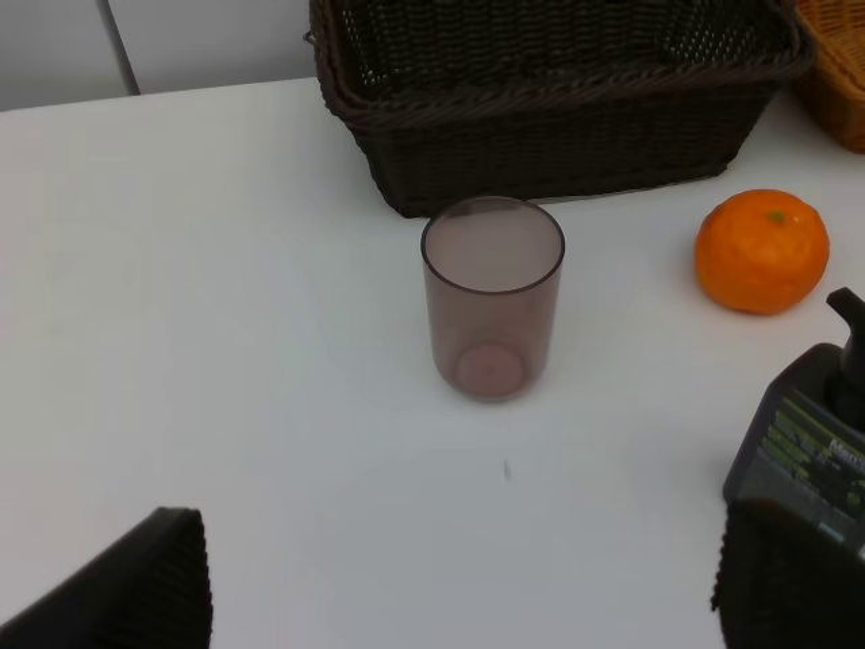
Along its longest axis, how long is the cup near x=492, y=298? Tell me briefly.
That's around 11.1 cm.
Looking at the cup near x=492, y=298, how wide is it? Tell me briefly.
The cup near x=492, y=298: about 6.4 cm.
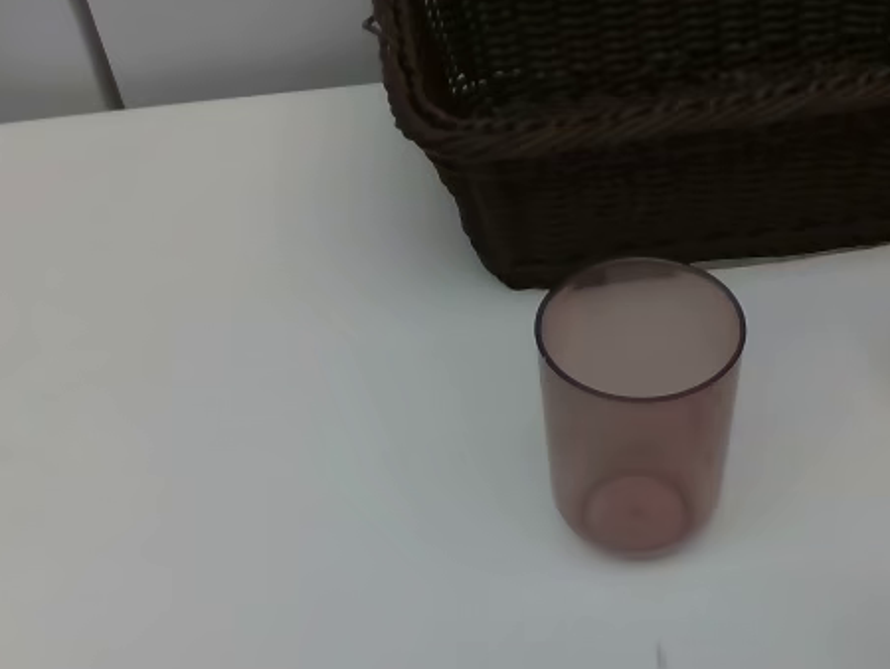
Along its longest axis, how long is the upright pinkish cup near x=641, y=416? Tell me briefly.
That's around 11.2 cm.
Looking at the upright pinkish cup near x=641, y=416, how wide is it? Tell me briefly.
The upright pinkish cup near x=641, y=416: about 6.4 cm.
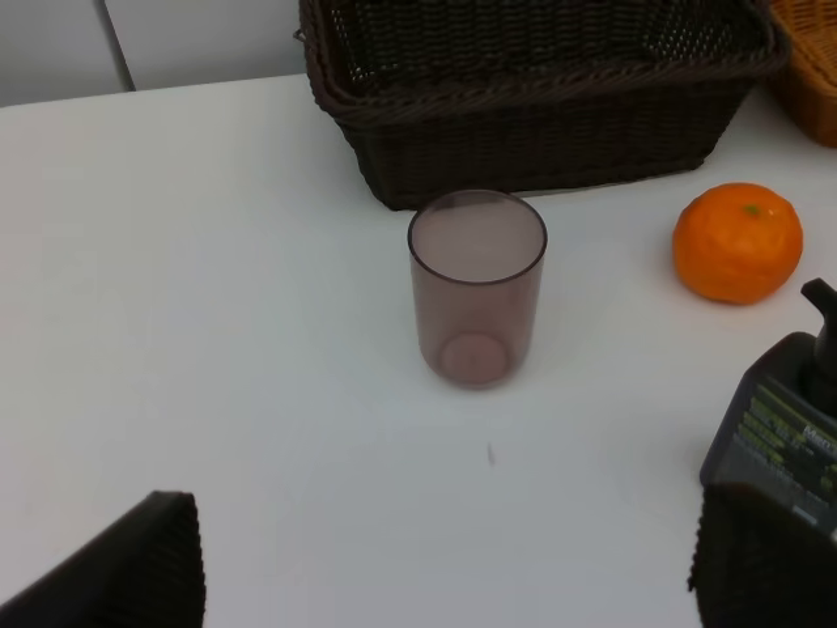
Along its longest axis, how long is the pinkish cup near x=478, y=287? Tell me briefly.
That's around 11.2 cm.
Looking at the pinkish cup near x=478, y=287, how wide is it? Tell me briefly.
The pinkish cup near x=478, y=287: about 6.4 cm.
